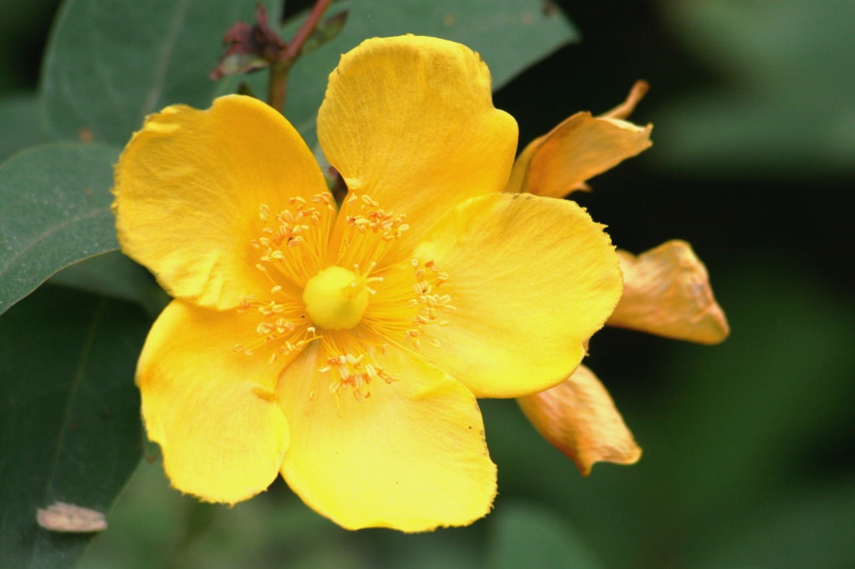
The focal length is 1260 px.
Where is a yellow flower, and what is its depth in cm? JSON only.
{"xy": [353, 289], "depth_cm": 14.7}
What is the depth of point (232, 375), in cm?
13.7
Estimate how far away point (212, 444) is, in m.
0.13
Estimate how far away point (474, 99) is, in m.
0.14
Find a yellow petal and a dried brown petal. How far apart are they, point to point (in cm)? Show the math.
Yellow petal: pixel (415, 129), depth ≈ 13.9 cm
Dried brown petal: pixel (580, 149), depth ≈ 14.2 cm
Difference across the image ≈ 1.9 cm
Depth difference = 14.2 − 13.9 = 0.3 cm
Straight-line distance = √(difference across the image² + depth difference²) = √(1.9² + 0.3²) = 1.9 cm
